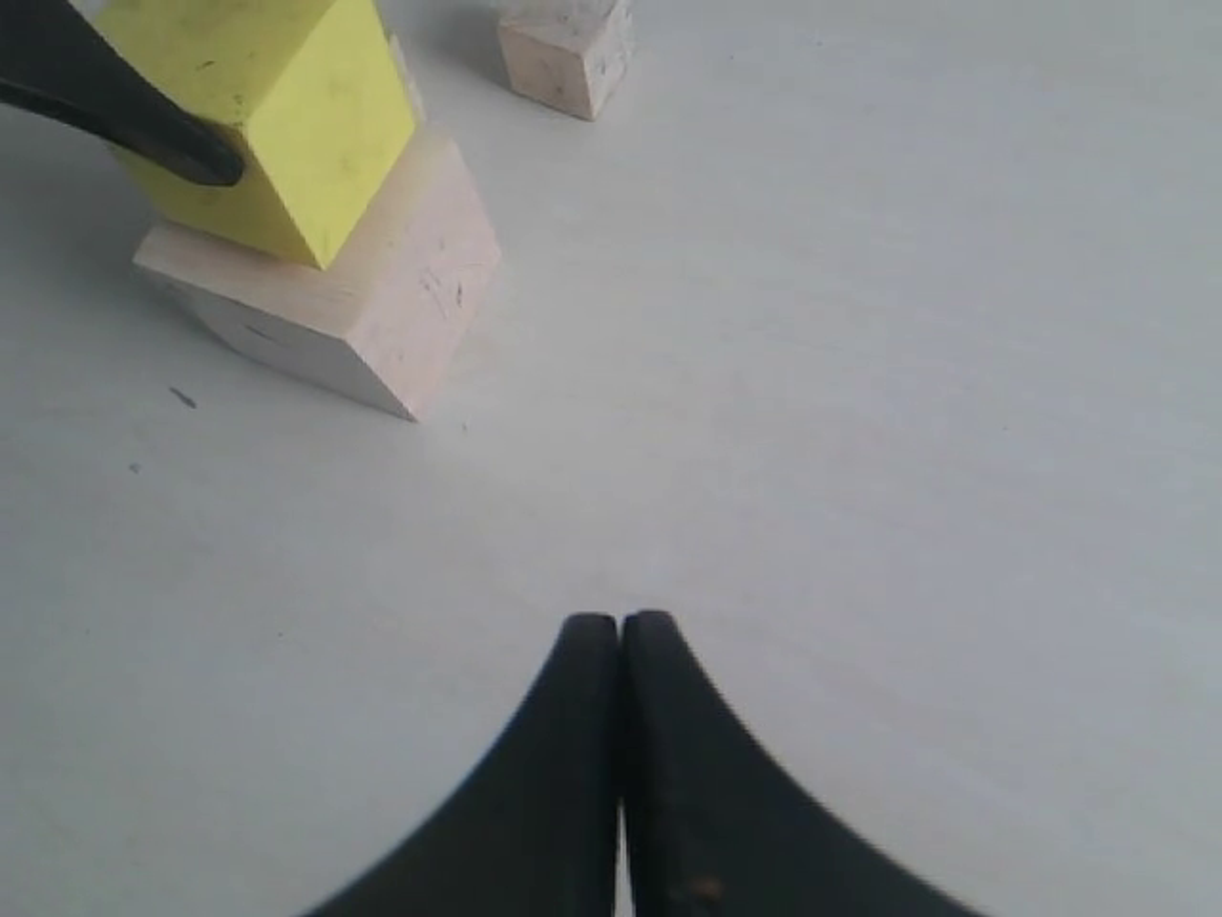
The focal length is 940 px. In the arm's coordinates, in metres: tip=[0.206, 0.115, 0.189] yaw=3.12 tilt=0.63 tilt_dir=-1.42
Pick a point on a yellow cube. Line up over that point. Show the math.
Yellow cube: pixel (294, 77)
Going straight down, the gripper lands at: (676, 685)
Error right in the image ≈ -0.092 m
Error up in the image ≈ 0.149 m
Image right, in the arm's axes = (cos(yaw), sin(yaw)) = (cos(3.12), sin(3.12)) = (-1.000, 0.022)
Image up, in the arm's axes = (-sin(yaw), cos(yaw)) = (-0.022, -1.000)
Move = error right × image right + error up × image up = -0.092 × (-1.000, 0.022) + 0.149 × (-0.022, -1.000) = (0.089, -0.151) m
New position = tip + move = (0.206, 0.115) + (0.089, -0.151) = (0.295, -0.036) m
Length of the move = √(0.089² + (-0.151)²) = 0.175 m
Already lined up (within 0.02 m)? 0.175 ≥ 0.02, so no
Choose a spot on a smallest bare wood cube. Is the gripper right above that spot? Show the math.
Smallest bare wood cube: pixel (566, 48)
Going straight down, the gripper lands at: (676, 685)
Error right in the image ≈ -0.041 m
Error up in the image ≈ 0.237 m
Image right, in the arm's axes = (cos(yaw), sin(yaw)) = (cos(3.12), sin(3.12)) = (-1.000, 0.022)
Image up, in the arm's axes = (-sin(yaw), cos(yaw)) = (-0.022, -1.000)
Move = error right × image right + error up × image up = -0.041 × (-1.000, 0.022) + 0.237 × (-0.022, -1.000) = (0.036, -0.238) m
New position = tip + move = (0.206, 0.115) + (0.036, -0.238) = (0.242, -0.123) m
Length of the move = √(0.036² + (-0.238)²) = 0.241 m
Lined up (within 0.02 m)? 0.241 ≥ 0.02, so no
